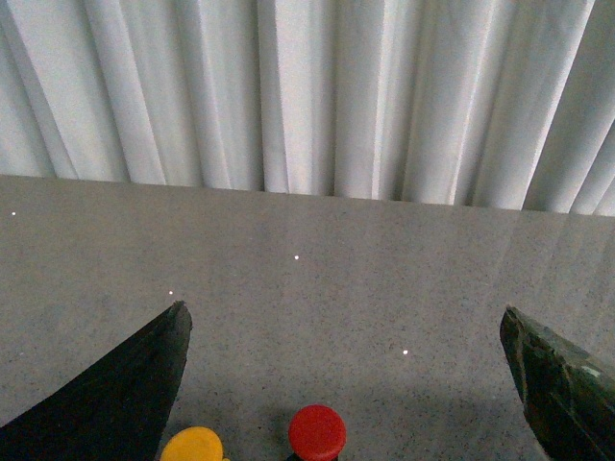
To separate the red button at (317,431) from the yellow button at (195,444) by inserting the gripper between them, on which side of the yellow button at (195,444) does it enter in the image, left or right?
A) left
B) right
B
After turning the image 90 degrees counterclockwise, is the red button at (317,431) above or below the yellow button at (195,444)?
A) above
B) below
A
